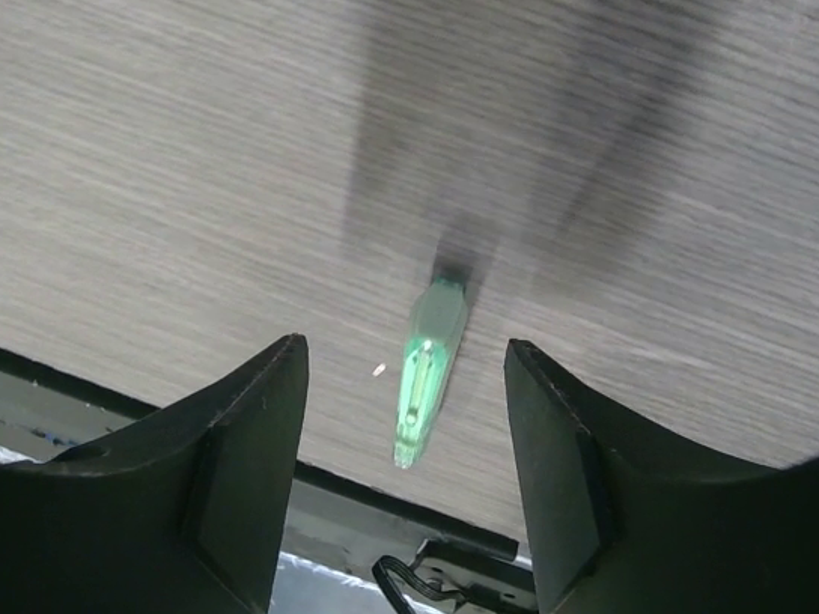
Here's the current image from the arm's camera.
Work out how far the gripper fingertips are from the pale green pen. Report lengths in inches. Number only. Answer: 0.3
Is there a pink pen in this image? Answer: No
